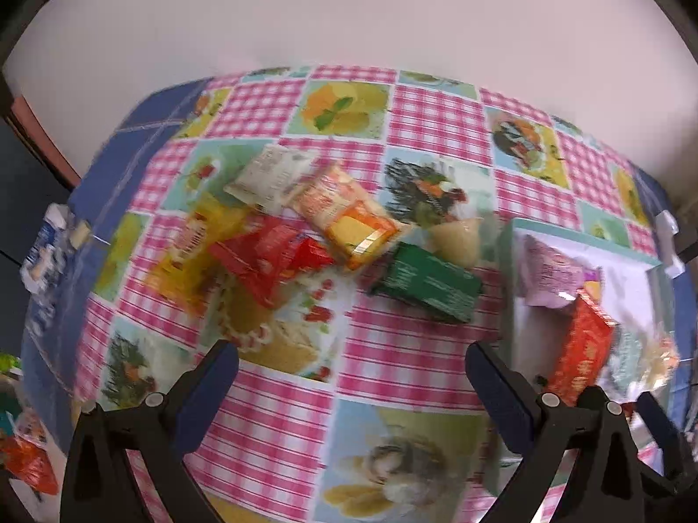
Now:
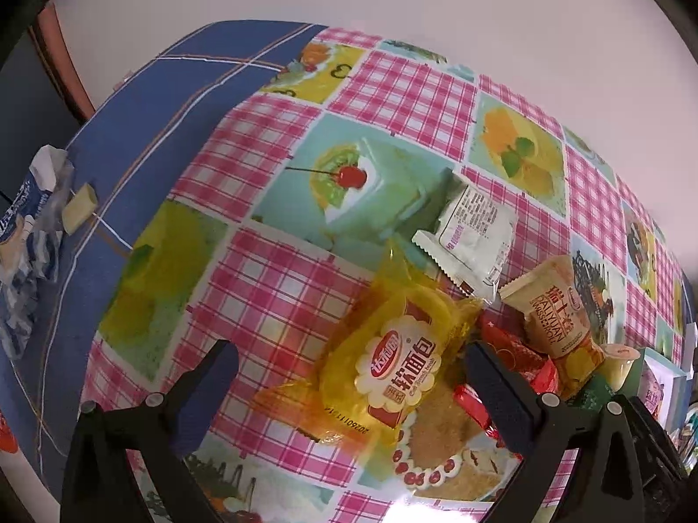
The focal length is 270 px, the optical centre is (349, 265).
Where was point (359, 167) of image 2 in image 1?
[211, 165]
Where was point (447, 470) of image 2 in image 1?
[259, 336]
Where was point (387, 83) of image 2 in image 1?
[242, 106]
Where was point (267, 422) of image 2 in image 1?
[159, 306]
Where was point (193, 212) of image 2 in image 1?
[135, 215]
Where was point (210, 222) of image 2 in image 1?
[142, 217]
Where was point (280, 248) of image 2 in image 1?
[170, 218]
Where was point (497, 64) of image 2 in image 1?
[329, 52]
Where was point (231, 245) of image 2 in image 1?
[151, 224]
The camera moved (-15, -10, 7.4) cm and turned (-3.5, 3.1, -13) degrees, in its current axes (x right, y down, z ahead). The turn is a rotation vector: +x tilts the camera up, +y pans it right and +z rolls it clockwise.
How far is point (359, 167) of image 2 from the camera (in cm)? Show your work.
Same point in image 1: (211, 165)
Lens distortion: too large to triangulate
Depth ~ 18.0 cm
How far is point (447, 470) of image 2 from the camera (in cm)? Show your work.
Same point in image 1: (259, 336)
Lens distortion: too large to triangulate
Depth ~ 12.2 cm
